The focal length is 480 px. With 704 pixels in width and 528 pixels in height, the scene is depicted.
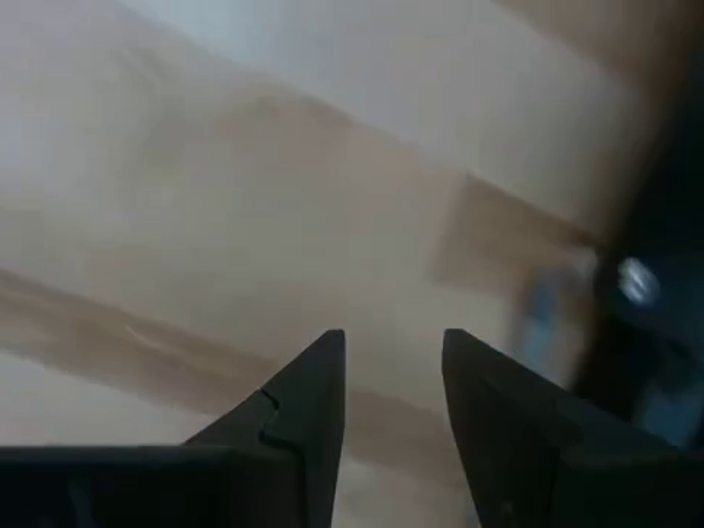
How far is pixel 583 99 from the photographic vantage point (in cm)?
13.1

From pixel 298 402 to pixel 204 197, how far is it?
0.065 meters

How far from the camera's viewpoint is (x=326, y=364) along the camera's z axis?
86 mm

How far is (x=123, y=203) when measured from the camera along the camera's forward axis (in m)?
0.113

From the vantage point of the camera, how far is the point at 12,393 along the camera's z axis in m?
0.112

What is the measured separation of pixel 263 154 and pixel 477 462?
8.3 centimetres

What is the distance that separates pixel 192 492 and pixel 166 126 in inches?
3.80

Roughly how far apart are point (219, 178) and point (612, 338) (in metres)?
0.117

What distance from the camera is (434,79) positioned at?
124 mm

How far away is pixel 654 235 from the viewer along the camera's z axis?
0.123 meters

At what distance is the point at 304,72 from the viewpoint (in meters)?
0.118

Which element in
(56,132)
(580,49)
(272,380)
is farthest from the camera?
(580,49)

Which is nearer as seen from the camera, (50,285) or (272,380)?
(272,380)

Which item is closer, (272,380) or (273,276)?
(272,380)

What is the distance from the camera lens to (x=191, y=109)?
0.372ft

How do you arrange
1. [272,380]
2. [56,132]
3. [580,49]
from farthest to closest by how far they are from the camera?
[580,49] > [56,132] > [272,380]

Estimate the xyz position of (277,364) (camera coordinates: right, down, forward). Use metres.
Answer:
(-0.019, 0.026, 0.124)

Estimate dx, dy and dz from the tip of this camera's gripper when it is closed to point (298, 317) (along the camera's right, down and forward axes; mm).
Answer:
(-24, -6, 15)

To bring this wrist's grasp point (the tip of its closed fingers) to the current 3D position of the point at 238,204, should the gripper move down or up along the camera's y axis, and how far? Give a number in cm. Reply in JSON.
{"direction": "up", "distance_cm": 3.4}

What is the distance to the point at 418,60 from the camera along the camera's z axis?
0.123 meters

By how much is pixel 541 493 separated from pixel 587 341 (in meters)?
0.089

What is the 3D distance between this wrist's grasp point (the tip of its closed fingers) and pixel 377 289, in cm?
2.2

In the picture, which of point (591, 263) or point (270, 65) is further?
point (591, 263)

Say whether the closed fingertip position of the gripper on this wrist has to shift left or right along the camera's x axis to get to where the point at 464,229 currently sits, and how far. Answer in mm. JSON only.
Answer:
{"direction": "right", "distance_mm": 20}

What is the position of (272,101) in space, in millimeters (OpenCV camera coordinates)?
(-19, -40, 117)

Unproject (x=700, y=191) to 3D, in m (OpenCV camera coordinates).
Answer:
(0.088, -0.018, 0.121)

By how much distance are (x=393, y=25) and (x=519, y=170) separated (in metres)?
0.051
